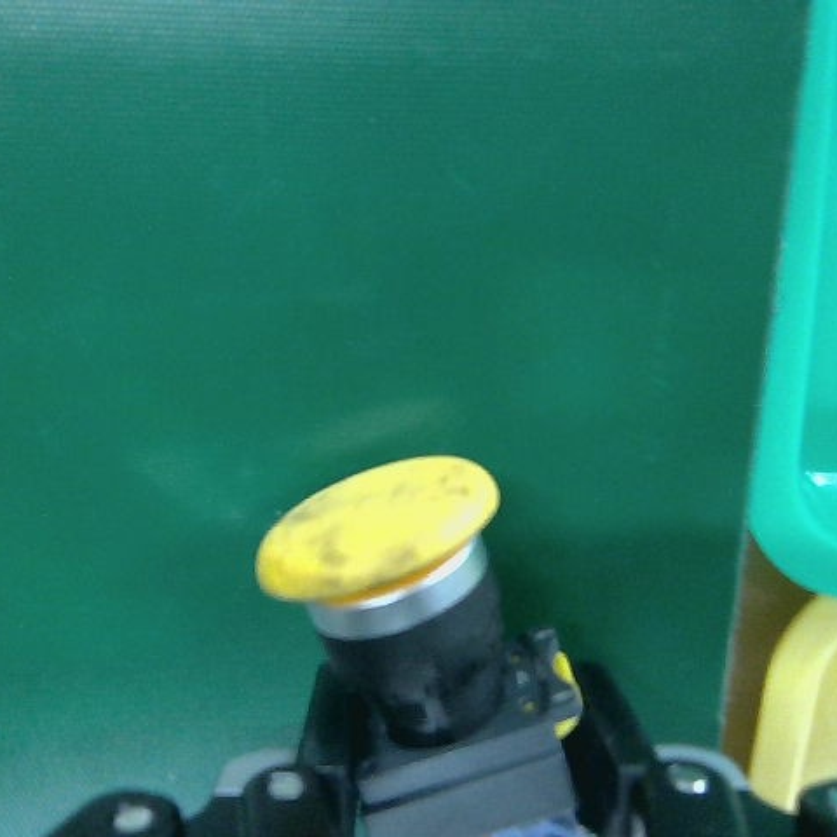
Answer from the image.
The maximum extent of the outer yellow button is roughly 0.040 metres.
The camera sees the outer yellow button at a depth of 0.123 metres.
